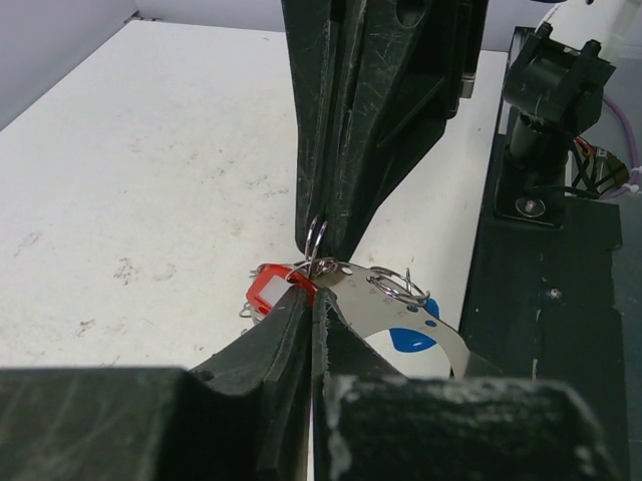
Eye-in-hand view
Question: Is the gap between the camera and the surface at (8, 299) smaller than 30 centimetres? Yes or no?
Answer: no

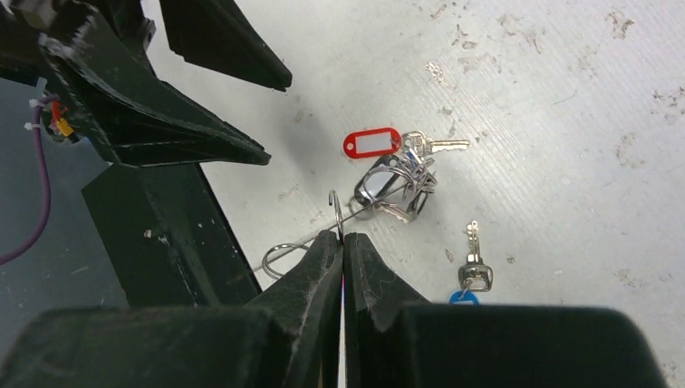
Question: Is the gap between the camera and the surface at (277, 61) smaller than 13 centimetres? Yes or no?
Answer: no

